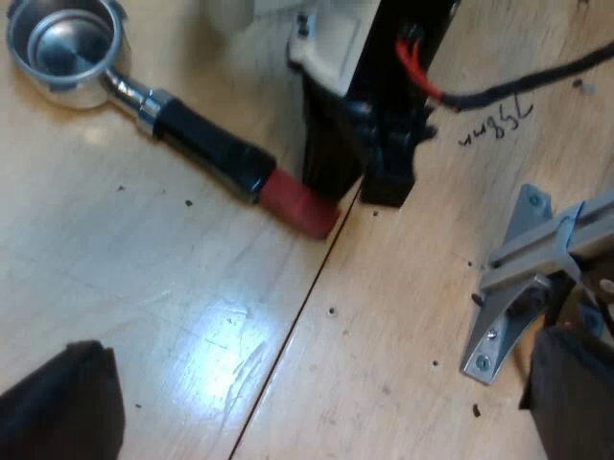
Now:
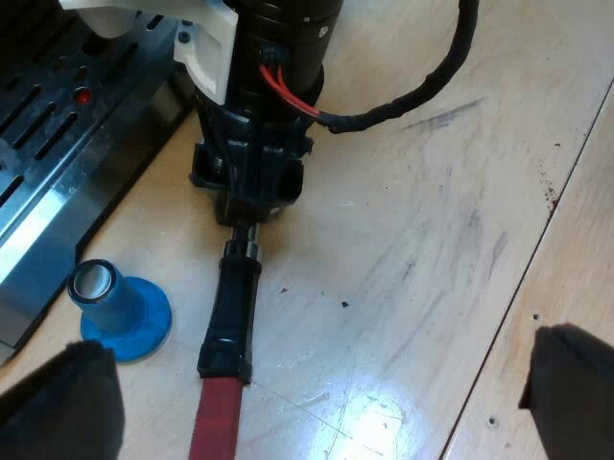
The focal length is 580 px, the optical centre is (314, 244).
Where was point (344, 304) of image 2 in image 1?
[188, 203]
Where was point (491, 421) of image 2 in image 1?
[331, 311]
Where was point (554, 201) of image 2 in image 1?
hidden
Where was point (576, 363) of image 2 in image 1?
on the gripper
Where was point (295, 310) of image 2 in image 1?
[135, 209]
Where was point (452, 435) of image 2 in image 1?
[294, 326]
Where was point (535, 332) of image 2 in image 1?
[374, 228]
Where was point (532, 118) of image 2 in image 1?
hidden
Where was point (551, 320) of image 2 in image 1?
[388, 217]
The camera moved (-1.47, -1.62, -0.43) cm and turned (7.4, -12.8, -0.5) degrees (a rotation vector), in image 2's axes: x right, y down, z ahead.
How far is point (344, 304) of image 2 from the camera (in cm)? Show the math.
Same point in image 1: (188, 203)
Lens distortion: small
Corrected for the turn = (188, 203) rotated by (-7.4, 12.8, 0.5) degrees = (320, 278)
Disparity in y = 278 − 304 = -26 px
Pixels from centre = 278 − 244 = 34 px
Depth = (focal length × move down − pixels from centre × move ahead) / disparity = (580 × (-1.62) − 34 × (-0.43)) / (-26) = (-939.6 − (-14.62)) / (-26) = -924.98 / (-26) = 35.6 cm
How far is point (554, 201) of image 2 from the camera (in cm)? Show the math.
Same point in image 1: hidden, so can't triangulate
Depth by eye ≈ 39.0 cm
